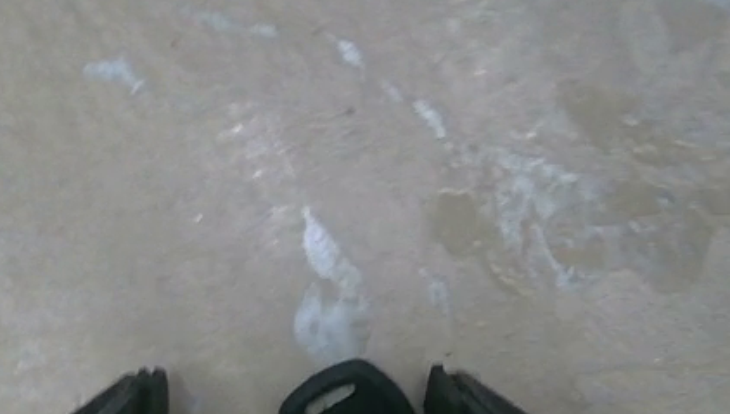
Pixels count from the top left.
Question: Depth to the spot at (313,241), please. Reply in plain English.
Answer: Roughly 159 mm.

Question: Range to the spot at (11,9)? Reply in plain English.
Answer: Close to 164 mm.

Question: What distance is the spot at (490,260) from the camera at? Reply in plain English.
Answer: I'd estimate 159 mm.

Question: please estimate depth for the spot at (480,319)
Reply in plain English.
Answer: That's 157 mm.

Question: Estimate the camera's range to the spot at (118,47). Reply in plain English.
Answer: Depth: 163 mm.

